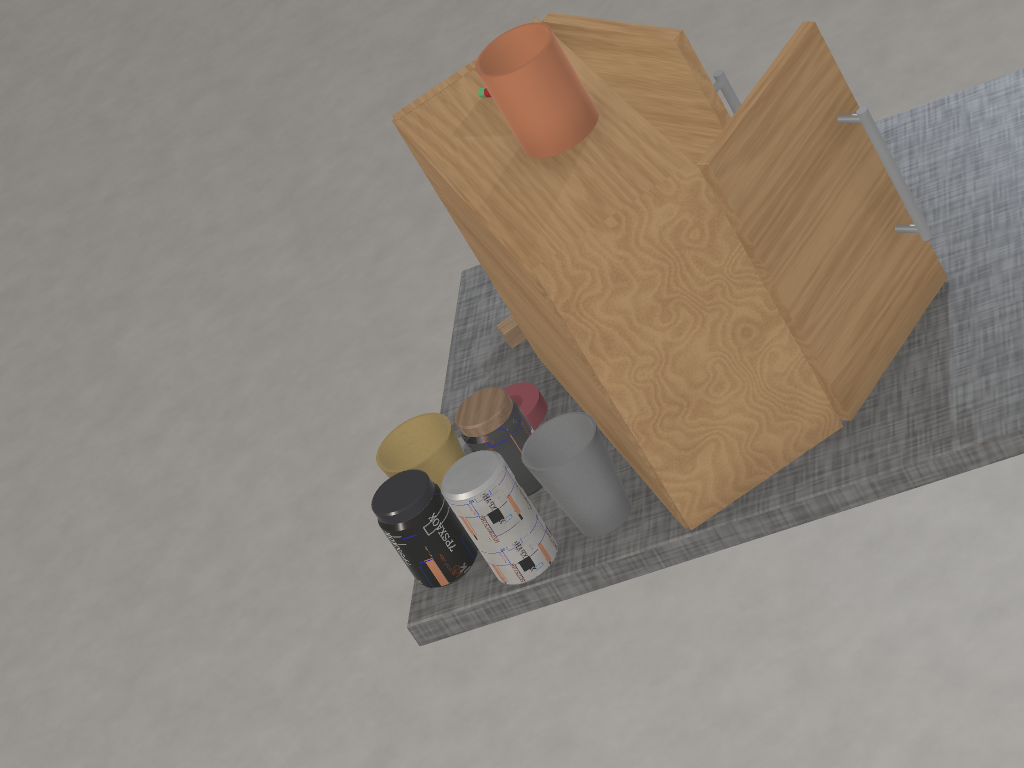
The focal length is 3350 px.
1. When you look at this picture and think about how far things are from the camera, which would you say is nearer, the surface at 682,735 or the can at 499,517?
A) the can at 499,517
B) the surface at 682,735
A
2. When you look at this picture and think about how far things are from the camera, which would you say is nearer, the cup at 578,472 or the surface at 40,334?
A) the cup at 578,472
B) the surface at 40,334
A
3. When you look at this picture and think about how far things are from the camera, which would you say is nearer, the jar at 497,431 or the surface at 448,228?
A) the jar at 497,431
B) the surface at 448,228
A
4. When you look at this picture and think about how far things are from the camera, which would you say is nearer, the surface at 992,665 or the surface at 648,339?
A) the surface at 648,339
B) the surface at 992,665
A
5. Tell me how far it is between the can at 499,517 and the cup at 578,472.
A) 0.08 m
B) 0.12 m
C) 0.17 m
D) 0.25 m
A
6. How far off is the surface at 733,283 from whoever took this picture?
A) 1.49 m
B) 0.36 m
C) 0.73 m
D) 3.01 m
D
7. Tell me the distance between the jar at 497,431 and the surface at 992,665.
A) 1.05 m
B) 1.50 m
A
